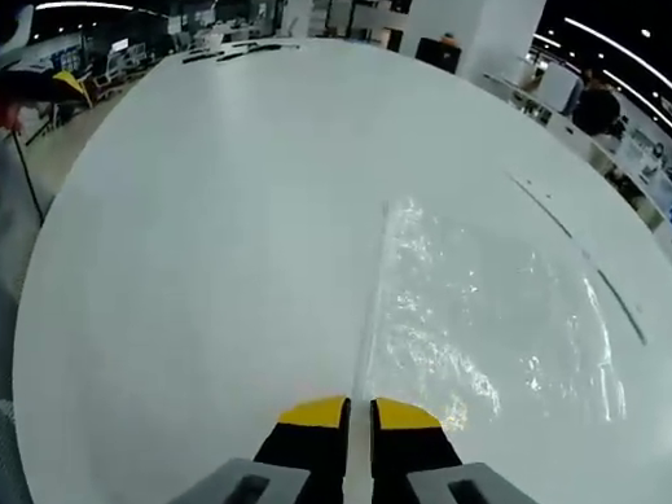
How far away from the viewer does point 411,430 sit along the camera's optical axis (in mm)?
74

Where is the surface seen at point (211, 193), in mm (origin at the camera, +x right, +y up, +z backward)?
(-106, 50, -214)

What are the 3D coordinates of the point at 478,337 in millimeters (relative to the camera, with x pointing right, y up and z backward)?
(90, -54, -150)

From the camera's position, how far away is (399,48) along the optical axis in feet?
8.674

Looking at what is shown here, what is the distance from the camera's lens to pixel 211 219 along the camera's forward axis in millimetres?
194

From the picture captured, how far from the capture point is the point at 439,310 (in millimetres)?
162

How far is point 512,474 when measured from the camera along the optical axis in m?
0.090

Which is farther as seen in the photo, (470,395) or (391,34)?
(391,34)

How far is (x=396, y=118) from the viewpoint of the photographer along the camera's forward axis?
0.372 metres

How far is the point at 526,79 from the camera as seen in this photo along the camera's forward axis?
168.9cm

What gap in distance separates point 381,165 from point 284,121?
0.149 metres

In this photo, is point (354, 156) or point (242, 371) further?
point (354, 156)

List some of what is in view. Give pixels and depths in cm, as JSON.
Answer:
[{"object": "bag", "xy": [499, 323], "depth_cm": 15.8}]

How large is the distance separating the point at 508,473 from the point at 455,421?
0.051 metres

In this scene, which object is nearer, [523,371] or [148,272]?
[523,371]

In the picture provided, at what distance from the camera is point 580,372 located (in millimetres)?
131

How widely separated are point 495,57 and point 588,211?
2765 mm

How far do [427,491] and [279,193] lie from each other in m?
0.217
